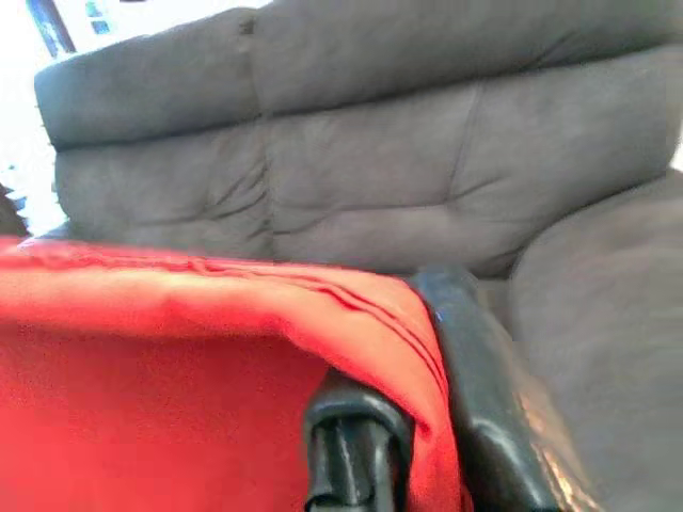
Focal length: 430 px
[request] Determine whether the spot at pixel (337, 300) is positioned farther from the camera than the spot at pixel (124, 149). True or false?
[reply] False.
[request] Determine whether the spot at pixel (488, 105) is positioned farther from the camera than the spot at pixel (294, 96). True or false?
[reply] False.
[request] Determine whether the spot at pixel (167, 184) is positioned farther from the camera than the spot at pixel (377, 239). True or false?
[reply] True.
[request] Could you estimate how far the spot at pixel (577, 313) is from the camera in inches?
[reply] 18.2 inches.
